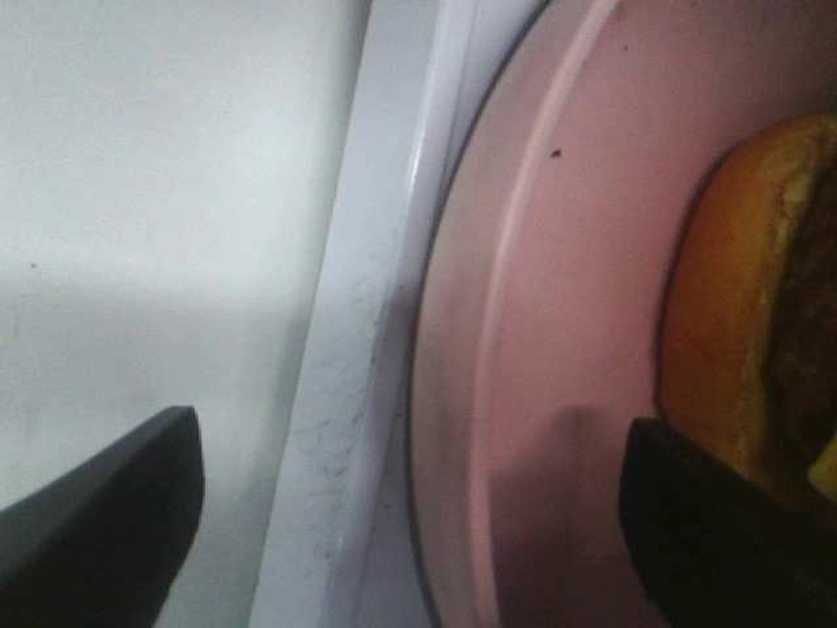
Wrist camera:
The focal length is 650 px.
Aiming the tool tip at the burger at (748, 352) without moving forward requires 2.7in right and 0.5in up.
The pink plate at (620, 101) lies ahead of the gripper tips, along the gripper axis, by 1.5in.
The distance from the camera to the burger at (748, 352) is 5.3in.
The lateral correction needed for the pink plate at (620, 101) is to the right.
